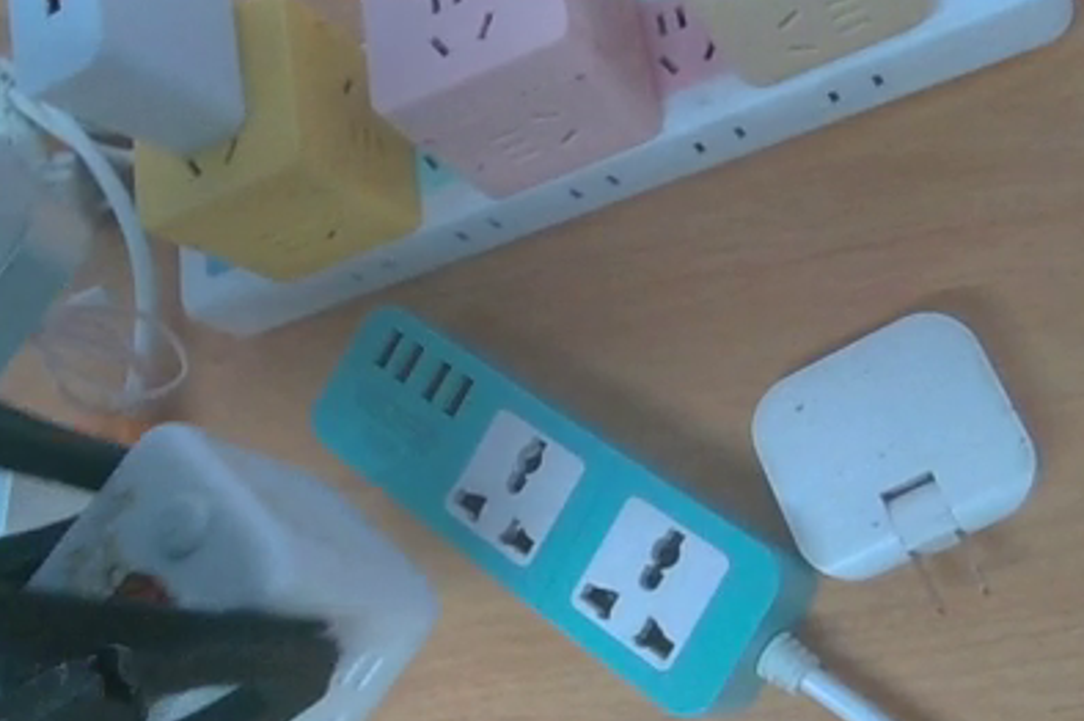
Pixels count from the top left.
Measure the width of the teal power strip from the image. 48 millimetres
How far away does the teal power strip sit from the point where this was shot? 276 millimetres
